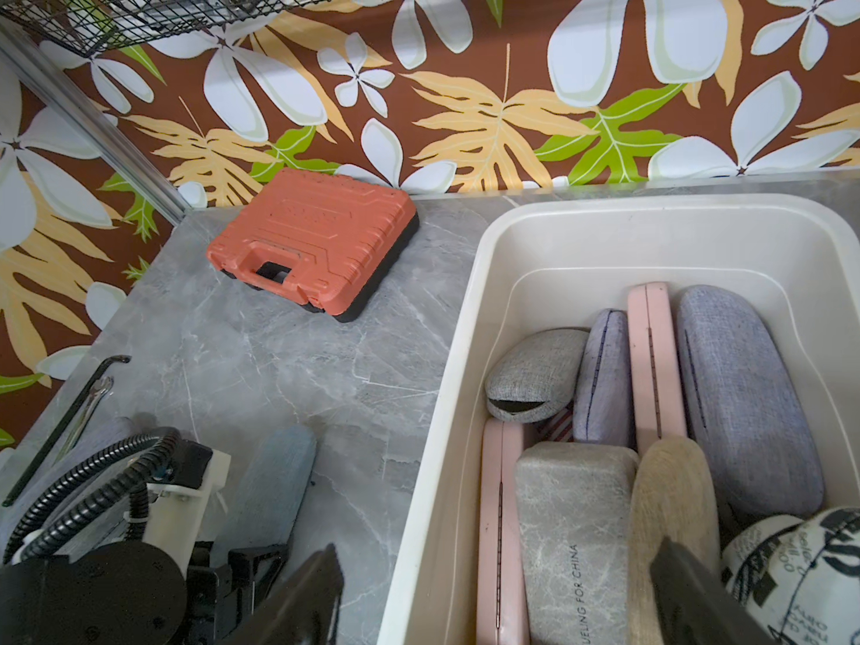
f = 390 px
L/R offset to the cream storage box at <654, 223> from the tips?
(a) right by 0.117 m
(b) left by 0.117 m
a
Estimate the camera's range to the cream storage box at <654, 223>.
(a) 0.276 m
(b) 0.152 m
a
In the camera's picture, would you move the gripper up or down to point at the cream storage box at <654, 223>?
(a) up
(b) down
a
